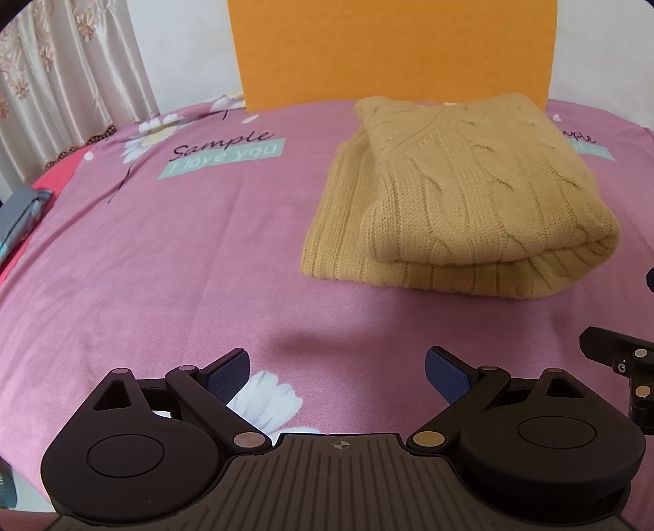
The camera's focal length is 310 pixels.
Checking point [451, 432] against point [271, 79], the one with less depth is point [451, 432].
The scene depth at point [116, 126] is 0.563 meters.
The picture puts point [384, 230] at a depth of 0.178 meters.
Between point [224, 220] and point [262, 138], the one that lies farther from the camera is point [262, 138].
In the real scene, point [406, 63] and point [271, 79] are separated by 0.236 meters, point to point.
